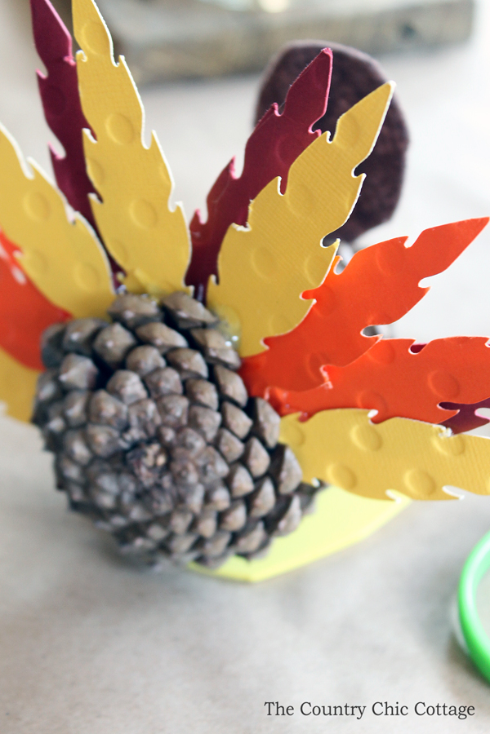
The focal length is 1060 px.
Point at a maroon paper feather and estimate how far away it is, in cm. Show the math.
Position in the image: (259, 166)
Edge pixels: (185, 279), (330, 51)
Size in pixels = sqrt((330 - 185)^2 + (279 - 51)^2) = 270 px
Physical size: about 5.6 cm
Depth = focal length * physical size / size in pixels = 1060 * 5.6 / 270 = 22.0 cm
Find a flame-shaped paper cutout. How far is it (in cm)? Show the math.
Position in the image: (294, 230)
Edge pixels: (240, 352), (389, 83)
Size in pixels = sqrt((389 - 240)^2 + (352 - 83)^2) = 308 px
Physical size: about 6.3 cm
Depth = focal length * physical size / size in pixels = 1060 * 6.3 / 308 = 21.7 cm
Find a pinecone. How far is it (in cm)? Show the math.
Position in the image: (165, 434)
Edge pixels: (67, 324), (265, 546)
Size in pixels = sqrt((265 - 67)^2 + (546 - 324)^2) = 297 px
Physical size: about 6.6 cm
Depth = focal length * physical size / size in pixels = 1060 * 6.6 / 297 = 23.6 cm
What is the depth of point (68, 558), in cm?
28.0
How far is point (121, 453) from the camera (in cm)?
23.7
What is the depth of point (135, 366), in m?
0.231
